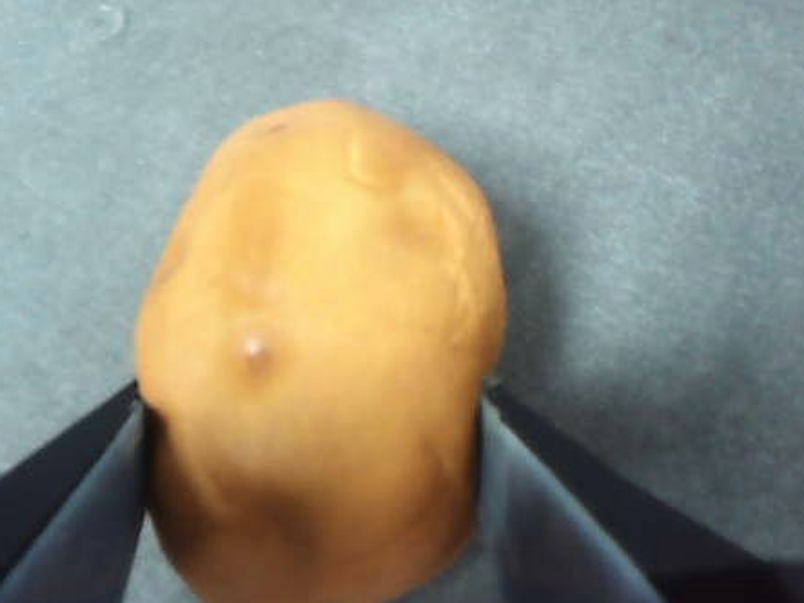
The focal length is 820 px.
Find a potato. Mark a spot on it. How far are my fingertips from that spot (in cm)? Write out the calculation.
Where the fingertips would meet: at (322, 400), depth ≈ 13.4 cm
Potato: at (322, 316), depth ≈ 11.1 cm
Ahead = object depth - fingertip depth = 11.1 - 13.4 = -2.3 cm
Right of the fingertips ≈ 0.0 cm
Down from the fingertips ≈ -1.6 cm
Straight-line distance = sqrt(ahead^2 + right^2 + down^2) = sqrt((-2.3)^2 + 0.0^2 + (-1.6)^2) = 2.8 cm
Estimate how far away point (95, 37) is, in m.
0.24
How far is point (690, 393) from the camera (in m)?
0.16
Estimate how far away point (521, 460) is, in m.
0.11
